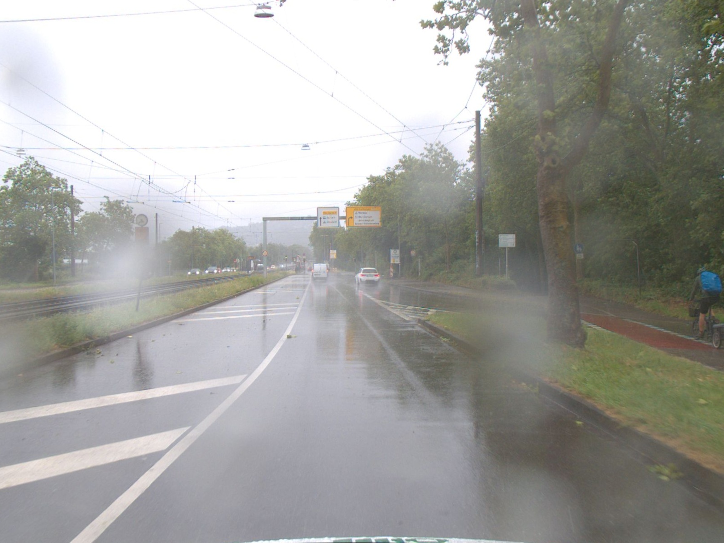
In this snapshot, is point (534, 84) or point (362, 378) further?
point (362, 378)

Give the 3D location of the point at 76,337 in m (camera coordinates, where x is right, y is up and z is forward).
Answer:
(-5.00, -1.10, 12.73)

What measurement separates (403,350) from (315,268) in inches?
467

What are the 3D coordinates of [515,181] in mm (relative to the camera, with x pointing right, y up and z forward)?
(10095, 5644, 48346)

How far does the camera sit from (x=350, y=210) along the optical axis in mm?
73932

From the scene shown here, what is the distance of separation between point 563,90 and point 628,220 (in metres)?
22.6

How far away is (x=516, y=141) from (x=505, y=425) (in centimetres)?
4080

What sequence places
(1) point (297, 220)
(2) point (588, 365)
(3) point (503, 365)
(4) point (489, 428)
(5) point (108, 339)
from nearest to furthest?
(4) point (489, 428), (2) point (588, 365), (3) point (503, 365), (5) point (108, 339), (1) point (297, 220)

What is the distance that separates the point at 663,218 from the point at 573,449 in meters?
21.8

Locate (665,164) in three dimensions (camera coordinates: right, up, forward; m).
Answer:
(14.28, 4.81, 34.57)

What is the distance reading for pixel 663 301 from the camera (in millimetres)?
30563

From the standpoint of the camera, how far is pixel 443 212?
59.7m

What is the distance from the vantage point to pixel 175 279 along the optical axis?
66525 millimetres

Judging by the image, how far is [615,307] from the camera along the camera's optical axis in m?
30.5

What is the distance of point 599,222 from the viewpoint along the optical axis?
5135 centimetres

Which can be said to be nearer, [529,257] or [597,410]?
[597,410]

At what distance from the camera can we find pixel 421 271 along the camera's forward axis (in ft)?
243

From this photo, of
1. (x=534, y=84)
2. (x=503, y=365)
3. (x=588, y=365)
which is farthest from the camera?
(x=534, y=84)

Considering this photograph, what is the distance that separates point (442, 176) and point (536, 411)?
5414 cm

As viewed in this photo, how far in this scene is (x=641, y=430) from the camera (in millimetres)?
6549

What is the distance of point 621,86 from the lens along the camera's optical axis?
12.0m

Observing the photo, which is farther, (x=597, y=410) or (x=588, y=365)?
(x=588, y=365)

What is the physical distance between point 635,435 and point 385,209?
67709mm
